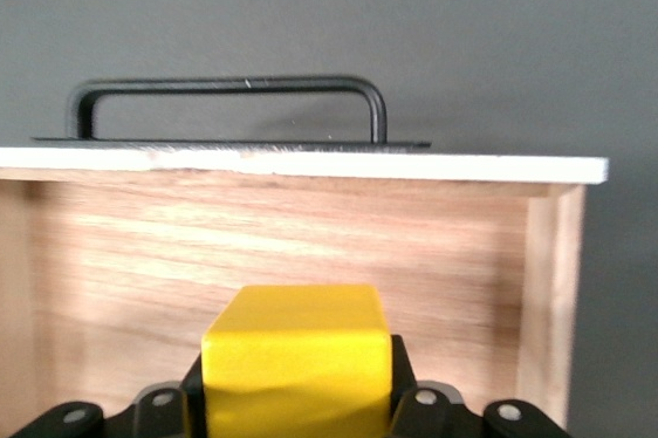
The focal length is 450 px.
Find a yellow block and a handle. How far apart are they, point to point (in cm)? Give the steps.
Yellow block: at (295, 357), depth ≈ 11.8 cm
Handle: at (90, 91), depth ≈ 22.8 cm
Gap in the image plane ≈ 14.8 cm
Depth gap = 22.8 − 11.8 = 11.0 cm
Total distance = √(gap in the image plane² + depth gap²) = √(14.8² + 11.0²) = 18.4 cm
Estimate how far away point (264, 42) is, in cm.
35.4
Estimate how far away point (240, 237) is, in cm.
26.9
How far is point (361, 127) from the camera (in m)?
0.353
